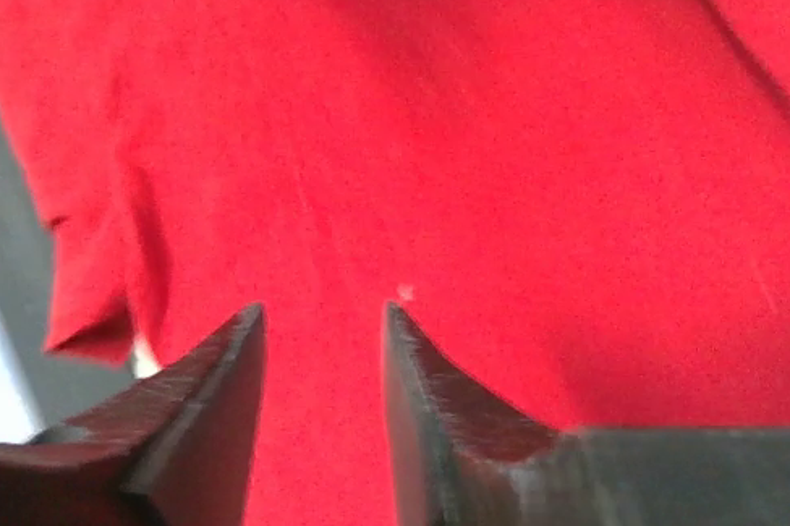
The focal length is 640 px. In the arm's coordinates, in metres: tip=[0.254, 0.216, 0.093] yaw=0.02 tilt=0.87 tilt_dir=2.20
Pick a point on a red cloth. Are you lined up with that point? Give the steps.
Red cloth: at (528, 99)
Going straight down, the gripper lands at: (465, 257)
Offset right in the picture ≈ 0.020 m
Offset up in the picture ≈ 0.052 m
Picture right, in the arm's axes = (cos(yaw), sin(yaw)) = (cos(0.02), sin(0.02)) = (1.000, 0.020)
Picture up, in the arm's axes = (-sin(yaw), cos(yaw)) = (-0.020, 1.000)
Move = offset right × picture right + offset up × picture up = 0.020 × (1.000, 0.020) + 0.052 × (-0.020, 1.000) = (0.019, 0.052) m
New position = tip + move = (0.254, 0.216) + (0.019, 0.052) = (0.273, 0.268) m
Length of the move = √(0.019² + 0.052²) = 0.055 m
Lined up (within 0.02 m)? 0.055 ≥ 0.02, so no
